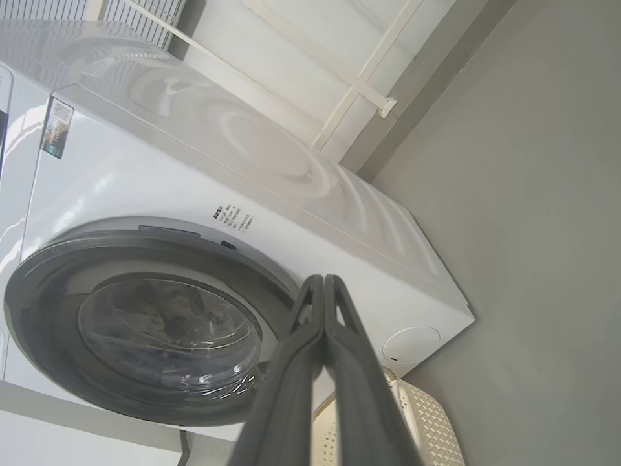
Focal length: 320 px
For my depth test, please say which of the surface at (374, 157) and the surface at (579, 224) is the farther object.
The surface at (374, 157).

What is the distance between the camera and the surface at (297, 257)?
45.5 centimetres.

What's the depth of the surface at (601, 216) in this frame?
47.7 centimetres.

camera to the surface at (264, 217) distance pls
42.6 centimetres.

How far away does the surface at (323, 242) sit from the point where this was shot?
45.6 centimetres.

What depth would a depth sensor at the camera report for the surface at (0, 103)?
34.5 centimetres.

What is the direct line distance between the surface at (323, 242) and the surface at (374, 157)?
84.9 centimetres.

